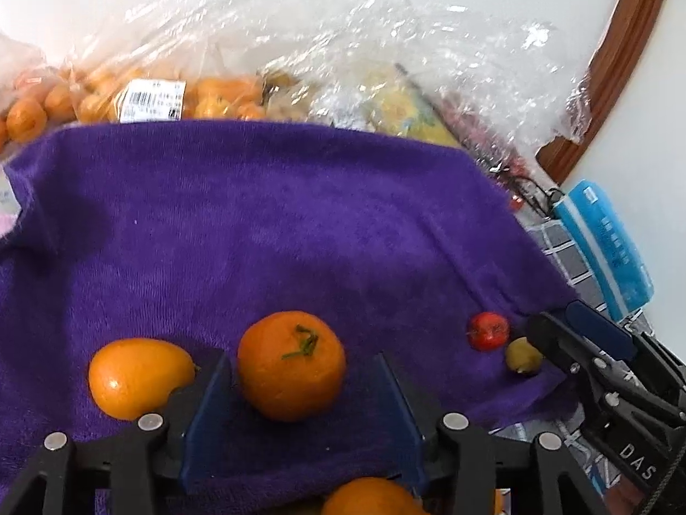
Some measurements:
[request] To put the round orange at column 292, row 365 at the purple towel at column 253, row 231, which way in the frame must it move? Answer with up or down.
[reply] up
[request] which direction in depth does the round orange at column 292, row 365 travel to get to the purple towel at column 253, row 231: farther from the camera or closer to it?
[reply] farther
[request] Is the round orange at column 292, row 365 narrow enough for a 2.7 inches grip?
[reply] yes
